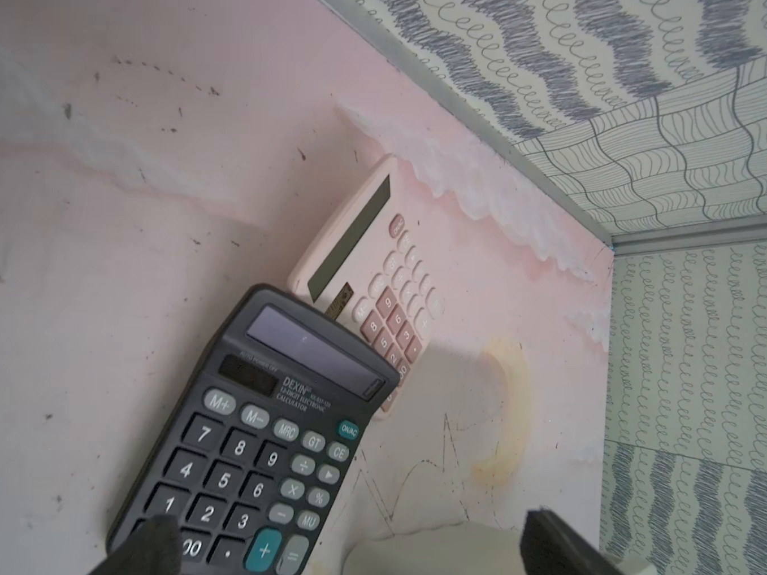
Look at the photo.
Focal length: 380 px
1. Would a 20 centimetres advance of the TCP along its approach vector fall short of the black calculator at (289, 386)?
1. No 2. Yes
1
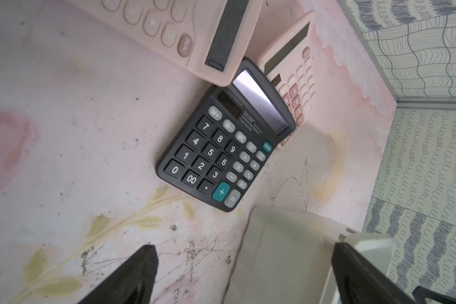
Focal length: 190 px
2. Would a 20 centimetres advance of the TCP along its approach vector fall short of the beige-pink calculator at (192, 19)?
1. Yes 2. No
2
